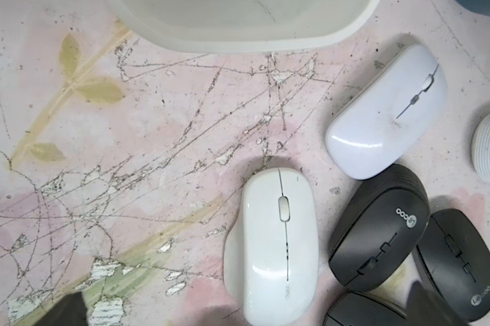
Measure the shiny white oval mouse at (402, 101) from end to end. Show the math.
Actual size ~ 10.7 cm
Endpoints: (338, 165), (439, 66)
Apparent size = sqrt((439 - 338)**2 + (165 - 66)**2) = 141 px
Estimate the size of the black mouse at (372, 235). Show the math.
Actual size ~ 9.7 cm
Endpoints: (340, 282), (415, 175)
Apparent size = sqrt((415 - 340)**2 + (282 - 175)**2) = 131 px
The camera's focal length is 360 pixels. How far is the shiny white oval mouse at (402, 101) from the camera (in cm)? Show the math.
Depth = focal length * actual size / apparent size = 360 * 10.7 / 141 = 27.3 cm
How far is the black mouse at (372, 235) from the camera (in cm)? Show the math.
Depth = focal length * actual size / apparent size = 360 * 9.7 / 131 = 26.7 cm
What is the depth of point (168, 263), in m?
0.258
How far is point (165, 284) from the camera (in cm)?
25.8
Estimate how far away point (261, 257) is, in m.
0.244
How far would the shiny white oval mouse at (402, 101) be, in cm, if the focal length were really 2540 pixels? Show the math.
Depth = focal length * actual size / apparent size = 2540 * 10.7 / 141 = 192.8 cm
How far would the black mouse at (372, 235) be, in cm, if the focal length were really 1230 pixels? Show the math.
Depth = focal length * actual size / apparent size = 1230 * 9.7 / 131 = 91.1 cm
